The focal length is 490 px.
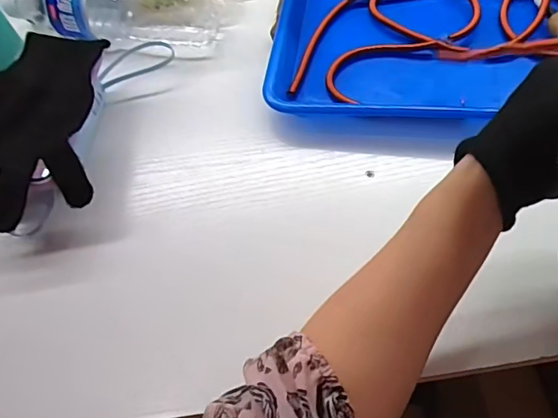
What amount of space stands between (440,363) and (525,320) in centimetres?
7.0

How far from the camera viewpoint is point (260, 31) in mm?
552

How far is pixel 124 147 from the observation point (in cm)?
45.3

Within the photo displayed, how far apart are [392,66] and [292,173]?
15.1 cm

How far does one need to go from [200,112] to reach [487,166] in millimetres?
330

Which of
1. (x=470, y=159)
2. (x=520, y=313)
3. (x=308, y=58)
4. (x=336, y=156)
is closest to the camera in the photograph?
(x=470, y=159)

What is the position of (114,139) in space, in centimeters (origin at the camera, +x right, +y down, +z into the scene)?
(-14.6, -6.3, 44.8)

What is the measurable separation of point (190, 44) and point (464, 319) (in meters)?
0.381

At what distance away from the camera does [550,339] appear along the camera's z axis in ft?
1.046

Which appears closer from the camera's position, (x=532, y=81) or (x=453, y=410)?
(x=532, y=81)

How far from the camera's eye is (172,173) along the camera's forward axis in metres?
0.441

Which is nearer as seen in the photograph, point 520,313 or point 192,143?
point 520,313

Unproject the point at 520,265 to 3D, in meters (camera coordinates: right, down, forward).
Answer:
(0.170, 0.040, 0.330)

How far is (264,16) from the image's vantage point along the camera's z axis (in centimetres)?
55.8

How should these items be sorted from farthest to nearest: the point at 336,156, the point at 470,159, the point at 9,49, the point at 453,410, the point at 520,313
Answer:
the point at 453,410 → the point at 9,49 → the point at 336,156 → the point at 520,313 → the point at 470,159

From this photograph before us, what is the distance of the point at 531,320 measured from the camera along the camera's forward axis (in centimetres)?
32.4

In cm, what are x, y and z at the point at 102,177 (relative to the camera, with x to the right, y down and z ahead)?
(-14.8, -2.7, 42.2)

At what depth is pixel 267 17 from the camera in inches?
21.98

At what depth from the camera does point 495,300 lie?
0.329m

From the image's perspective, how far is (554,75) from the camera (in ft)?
0.931

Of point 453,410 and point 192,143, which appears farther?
point 453,410

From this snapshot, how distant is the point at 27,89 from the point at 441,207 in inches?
14.07

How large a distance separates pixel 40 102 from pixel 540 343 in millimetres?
432
